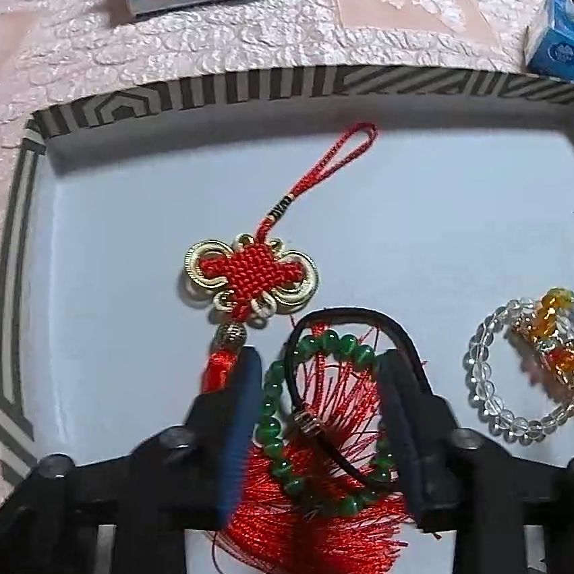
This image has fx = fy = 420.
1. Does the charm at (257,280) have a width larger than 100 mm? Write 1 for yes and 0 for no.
0
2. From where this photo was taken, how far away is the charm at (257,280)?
157 mm
